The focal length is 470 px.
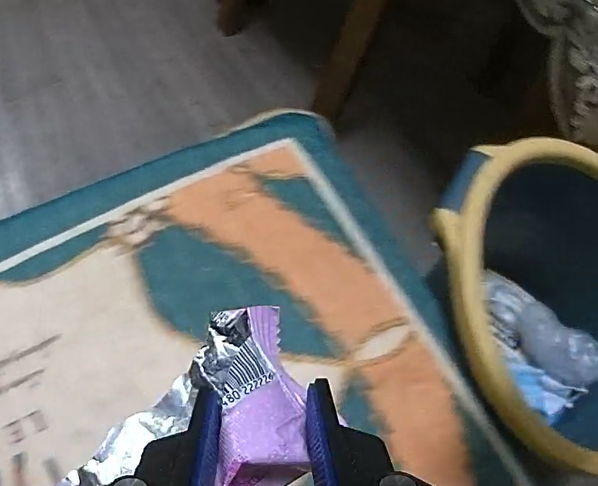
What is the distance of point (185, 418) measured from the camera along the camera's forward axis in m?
0.15

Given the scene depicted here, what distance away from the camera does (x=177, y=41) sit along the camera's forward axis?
30.62 inches

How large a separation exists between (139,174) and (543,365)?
0.39 meters

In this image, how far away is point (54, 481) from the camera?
21.0cm

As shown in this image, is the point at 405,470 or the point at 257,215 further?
the point at 257,215

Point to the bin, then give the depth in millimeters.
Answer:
(573,452), 235 millimeters

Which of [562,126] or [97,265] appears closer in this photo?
[97,265]

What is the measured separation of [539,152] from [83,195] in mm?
344

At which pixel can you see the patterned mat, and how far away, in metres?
(83, 314), 0.266 metres

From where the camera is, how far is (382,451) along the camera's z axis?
8.9cm

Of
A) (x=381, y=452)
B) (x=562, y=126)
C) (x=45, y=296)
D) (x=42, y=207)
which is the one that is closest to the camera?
(x=381, y=452)

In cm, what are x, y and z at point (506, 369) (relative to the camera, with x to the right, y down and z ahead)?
(12.3, 7.2, 25.2)

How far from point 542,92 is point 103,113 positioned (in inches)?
23.46

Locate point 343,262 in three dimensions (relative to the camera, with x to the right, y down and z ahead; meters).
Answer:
(0.029, 0.013, 0.309)

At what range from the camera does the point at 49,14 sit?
0.80m

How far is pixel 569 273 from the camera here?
442 mm

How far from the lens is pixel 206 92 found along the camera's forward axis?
0.71m

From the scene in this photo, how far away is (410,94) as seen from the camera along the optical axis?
0.79 m

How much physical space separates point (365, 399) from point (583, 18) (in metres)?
0.34
